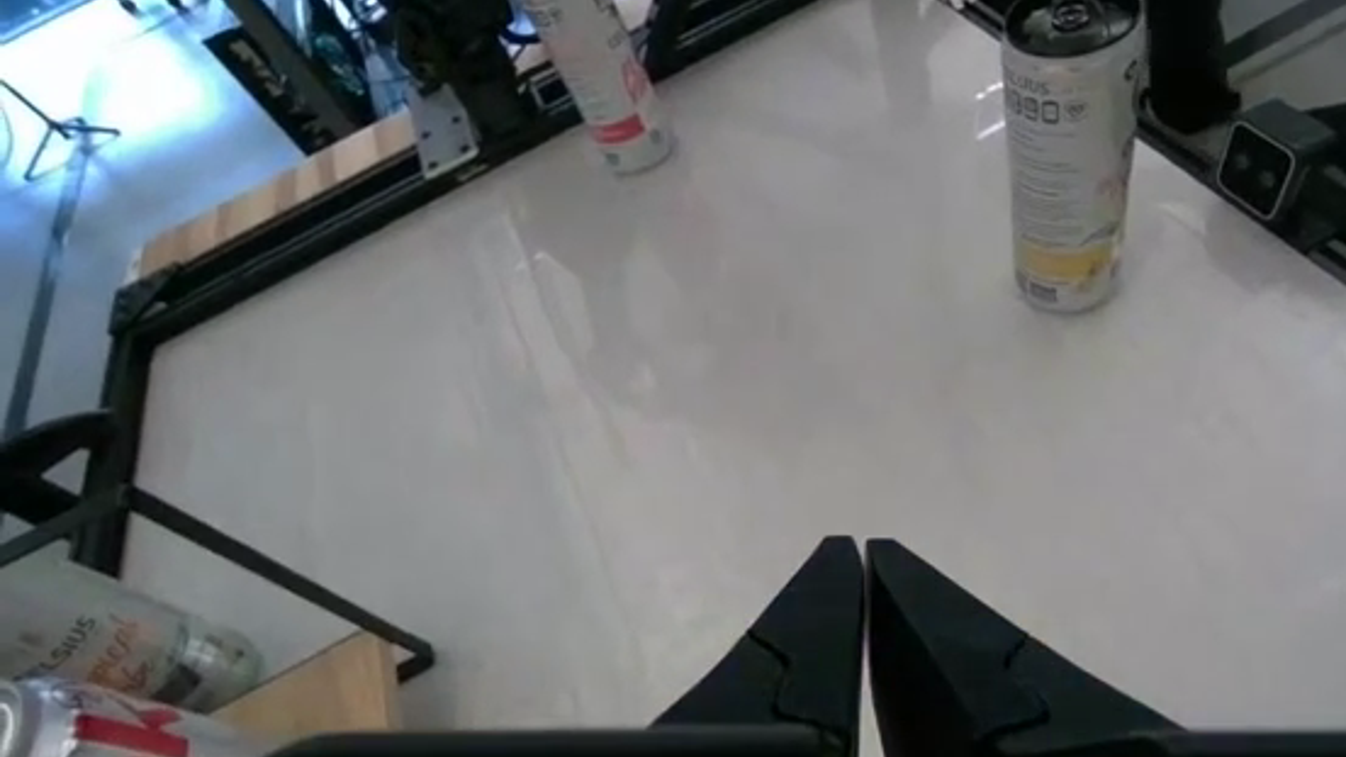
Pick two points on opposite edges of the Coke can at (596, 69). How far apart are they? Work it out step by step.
Physical size: about 5.4 cm
Edge pixels: (568, 86), (634, 49)
Apparent size = sqrt((634 - 568)^2 + (86 - 49)^2) = 76 px
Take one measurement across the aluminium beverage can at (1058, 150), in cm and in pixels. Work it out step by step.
Physical size: about 5.4 cm
Edge pixels: (1008, 150), (1133, 150)
Apparent size = 1133 - 1008 = 125 px
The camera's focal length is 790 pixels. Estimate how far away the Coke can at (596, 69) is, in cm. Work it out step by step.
Depth = focal length * physical size / apparent size = 790 * 5.4 / 76 = 56.1 cm
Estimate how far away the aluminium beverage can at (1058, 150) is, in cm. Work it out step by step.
Depth = focal length * physical size / apparent size = 790 * 5.4 / 125 = 34.1 cm
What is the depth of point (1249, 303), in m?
0.414
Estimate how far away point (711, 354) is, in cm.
49.5
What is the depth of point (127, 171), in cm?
289.8
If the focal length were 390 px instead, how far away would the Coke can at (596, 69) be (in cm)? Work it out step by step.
Depth = focal length * physical size / apparent size = 390 * 5.4 / 76 = 27.7 cm
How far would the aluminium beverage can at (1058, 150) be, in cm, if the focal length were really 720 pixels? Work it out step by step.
Depth = focal length * physical size / apparent size = 720 * 5.4 / 125 = 31.1 cm
